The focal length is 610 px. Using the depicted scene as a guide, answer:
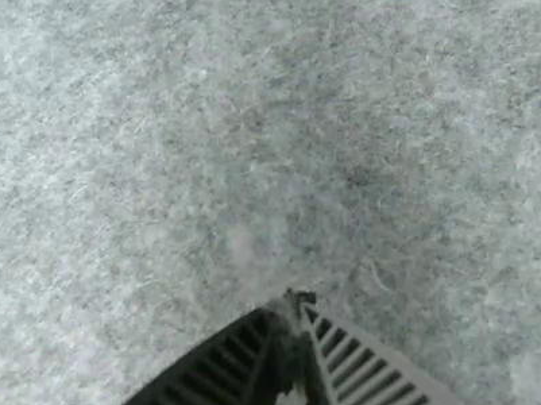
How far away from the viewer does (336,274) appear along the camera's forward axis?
152 mm

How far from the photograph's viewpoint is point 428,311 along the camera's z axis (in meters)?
0.142

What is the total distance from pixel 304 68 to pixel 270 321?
0.080 meters

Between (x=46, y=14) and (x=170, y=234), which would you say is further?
(x=46, y=14)

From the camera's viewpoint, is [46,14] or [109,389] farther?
[46,14]

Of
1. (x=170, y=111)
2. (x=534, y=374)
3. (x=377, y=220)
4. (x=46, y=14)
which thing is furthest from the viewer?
(x=46, y=14)

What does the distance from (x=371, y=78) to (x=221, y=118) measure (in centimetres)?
4.4

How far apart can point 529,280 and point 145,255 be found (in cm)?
10.1

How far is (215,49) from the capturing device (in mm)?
183

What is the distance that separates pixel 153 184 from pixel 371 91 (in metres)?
0.067

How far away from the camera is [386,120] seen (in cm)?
15.9

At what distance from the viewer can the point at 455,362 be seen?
137 millimetres

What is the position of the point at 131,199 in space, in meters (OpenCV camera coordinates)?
(-0.039, -0.001, 0.178)

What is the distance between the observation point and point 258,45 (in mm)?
179

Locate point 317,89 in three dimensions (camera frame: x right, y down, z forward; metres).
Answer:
(0.013, -0.031, 0.169)

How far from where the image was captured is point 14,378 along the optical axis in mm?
173

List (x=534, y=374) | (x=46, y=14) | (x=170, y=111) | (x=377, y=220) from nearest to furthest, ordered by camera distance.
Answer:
(x=534, y=374), (x=377, y=220), (x=170, y=111), (x=46, y=14)

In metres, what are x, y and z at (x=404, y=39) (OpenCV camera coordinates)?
(0.036, -0.044, 0.164)

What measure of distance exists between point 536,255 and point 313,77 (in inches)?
3.00

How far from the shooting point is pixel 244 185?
16.8 cm

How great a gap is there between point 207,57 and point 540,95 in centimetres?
9.4

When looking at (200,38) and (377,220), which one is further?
(200,38)

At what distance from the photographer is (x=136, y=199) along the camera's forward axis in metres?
0.177
